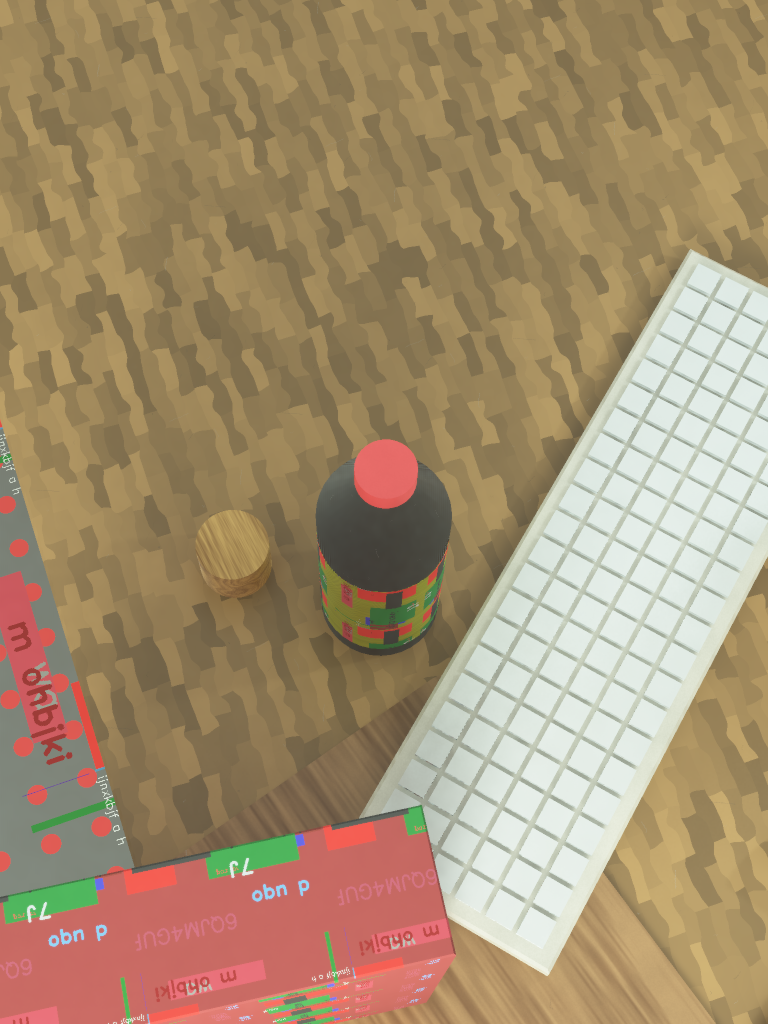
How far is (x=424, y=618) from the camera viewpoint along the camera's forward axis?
35.85 inches

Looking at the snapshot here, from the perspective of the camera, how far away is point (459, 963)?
885 millimetres

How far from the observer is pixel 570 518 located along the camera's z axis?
37.69 inches

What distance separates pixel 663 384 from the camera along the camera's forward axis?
99.2 cm

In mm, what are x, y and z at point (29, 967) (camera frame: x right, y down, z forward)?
(-133, 171, 611)

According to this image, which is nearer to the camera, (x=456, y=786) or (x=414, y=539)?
(x=414, y=539)

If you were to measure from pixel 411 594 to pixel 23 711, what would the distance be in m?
0.839

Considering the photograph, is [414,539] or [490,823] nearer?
[414,539]

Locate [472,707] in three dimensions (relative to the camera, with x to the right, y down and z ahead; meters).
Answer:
(0.050, 0.110, 0.917)

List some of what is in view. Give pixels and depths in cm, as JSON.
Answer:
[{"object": "keyboard", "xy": [599, 625], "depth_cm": 93.8}, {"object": "bottle", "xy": [382, 548], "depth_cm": 79.8}]

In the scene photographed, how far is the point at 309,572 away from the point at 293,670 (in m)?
0.060

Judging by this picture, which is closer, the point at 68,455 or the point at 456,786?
the point at 456,786

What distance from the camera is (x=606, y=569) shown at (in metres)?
0.950

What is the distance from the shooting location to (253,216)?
1046 mm

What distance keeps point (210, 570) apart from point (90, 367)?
0.553 feet

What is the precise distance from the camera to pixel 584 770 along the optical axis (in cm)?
90.6

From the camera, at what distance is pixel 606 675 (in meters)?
0.928

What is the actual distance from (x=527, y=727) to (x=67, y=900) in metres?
0.357
